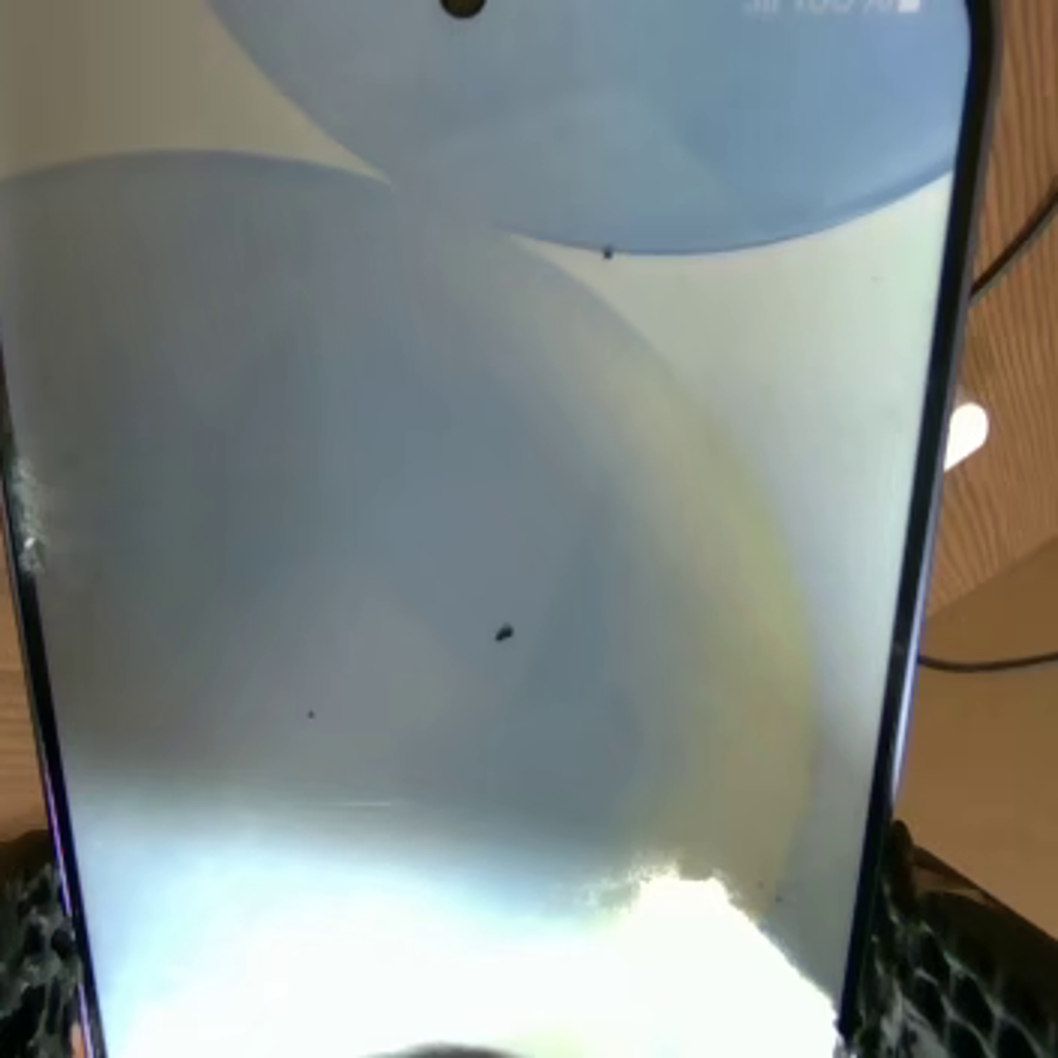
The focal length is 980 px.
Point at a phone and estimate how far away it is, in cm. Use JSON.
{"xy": [461, 515], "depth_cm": 7.6}
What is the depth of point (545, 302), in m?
0.071
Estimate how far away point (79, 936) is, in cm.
8.8
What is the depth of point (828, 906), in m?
0.087
